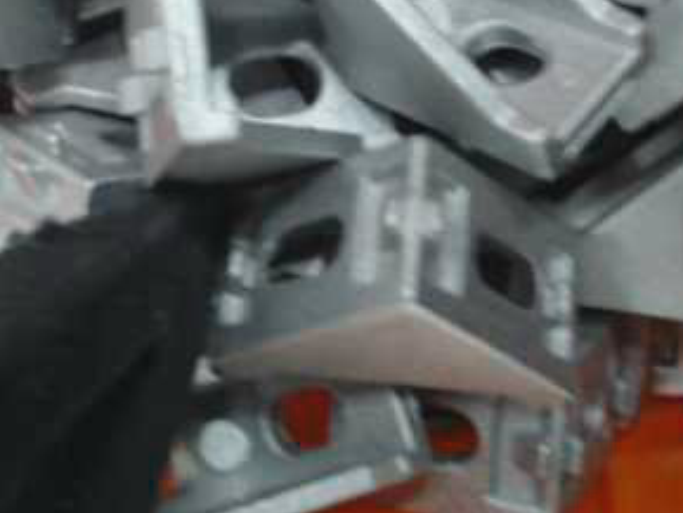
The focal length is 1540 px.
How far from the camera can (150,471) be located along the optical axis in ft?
0.435

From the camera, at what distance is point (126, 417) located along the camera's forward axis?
0.434ft

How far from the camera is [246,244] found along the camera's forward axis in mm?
157

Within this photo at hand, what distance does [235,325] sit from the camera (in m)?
0.155

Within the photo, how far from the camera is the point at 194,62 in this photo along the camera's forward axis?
0.142m

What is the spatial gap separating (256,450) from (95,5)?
0.176 ft

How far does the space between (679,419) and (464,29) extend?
6.3cm

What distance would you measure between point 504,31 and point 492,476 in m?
0.049

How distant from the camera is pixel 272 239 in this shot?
6.11 inches

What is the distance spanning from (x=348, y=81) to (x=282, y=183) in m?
0.013

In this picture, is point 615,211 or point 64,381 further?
point 615,211

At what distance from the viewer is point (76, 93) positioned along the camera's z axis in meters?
0.172

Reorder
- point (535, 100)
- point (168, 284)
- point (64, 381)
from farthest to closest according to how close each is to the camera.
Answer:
point (535, 100) → point (168, 284) → point (64, 381)

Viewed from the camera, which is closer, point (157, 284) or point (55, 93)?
point (157, 284)

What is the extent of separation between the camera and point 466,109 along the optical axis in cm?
15.3

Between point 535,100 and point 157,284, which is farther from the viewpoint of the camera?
point 535,100

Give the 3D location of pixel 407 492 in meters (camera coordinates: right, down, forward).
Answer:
(0.007, 0.026, 0.173)

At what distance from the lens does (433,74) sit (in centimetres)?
15.2

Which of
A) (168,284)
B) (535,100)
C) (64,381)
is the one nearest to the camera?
(64,381)

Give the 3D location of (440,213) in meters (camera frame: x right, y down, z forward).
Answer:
(0.010, -0.004, 0.150)

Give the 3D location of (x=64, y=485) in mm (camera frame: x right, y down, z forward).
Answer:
(-22, 18, 127)
